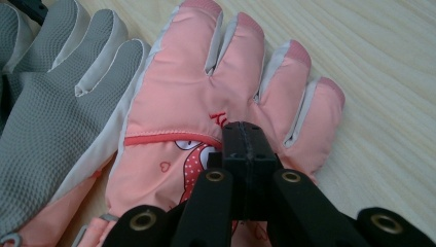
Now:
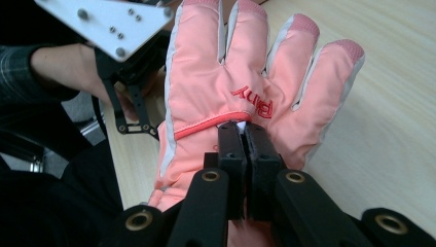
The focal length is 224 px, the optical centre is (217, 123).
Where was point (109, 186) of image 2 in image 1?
out of view
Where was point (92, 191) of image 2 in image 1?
out of view
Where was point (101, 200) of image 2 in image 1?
out of view
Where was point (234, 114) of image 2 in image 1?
moved
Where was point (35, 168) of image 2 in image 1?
out of view
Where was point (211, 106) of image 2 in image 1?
moved
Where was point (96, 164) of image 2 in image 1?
out of view
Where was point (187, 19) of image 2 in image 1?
moved
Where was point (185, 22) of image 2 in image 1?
moved
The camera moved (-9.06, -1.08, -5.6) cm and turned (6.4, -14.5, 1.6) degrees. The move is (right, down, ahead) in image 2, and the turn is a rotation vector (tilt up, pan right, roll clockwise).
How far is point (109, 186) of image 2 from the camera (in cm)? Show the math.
Match in image 1: out of view, so can't triangulate
Depth: about 34.8 cm
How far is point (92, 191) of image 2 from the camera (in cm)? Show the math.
Match in image 1: out of view, so can't triangulate
Depth: about 34.6 cm
